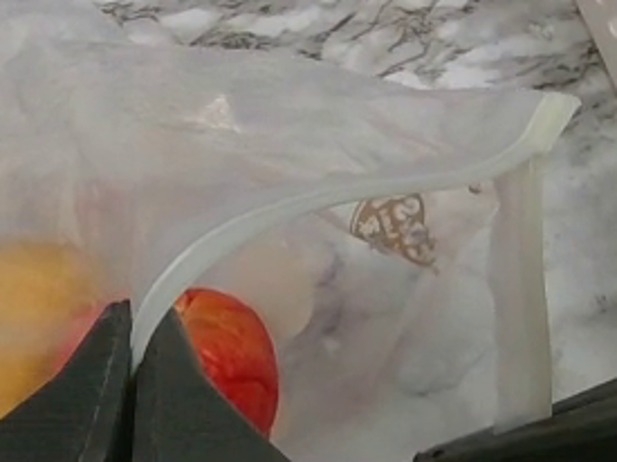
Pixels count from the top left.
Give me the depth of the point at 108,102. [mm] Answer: approx. 351 millimetres
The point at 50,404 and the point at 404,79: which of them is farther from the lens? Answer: the point at 404,79
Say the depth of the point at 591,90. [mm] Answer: approx. 387 millimetres
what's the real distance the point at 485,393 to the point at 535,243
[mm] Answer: approx. 64 millimetres
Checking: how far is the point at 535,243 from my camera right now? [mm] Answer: approx. 373 millimetres
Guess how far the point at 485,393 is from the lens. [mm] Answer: approx. 363 millimetres
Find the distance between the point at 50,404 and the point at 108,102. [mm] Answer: approx. 271 millimetres
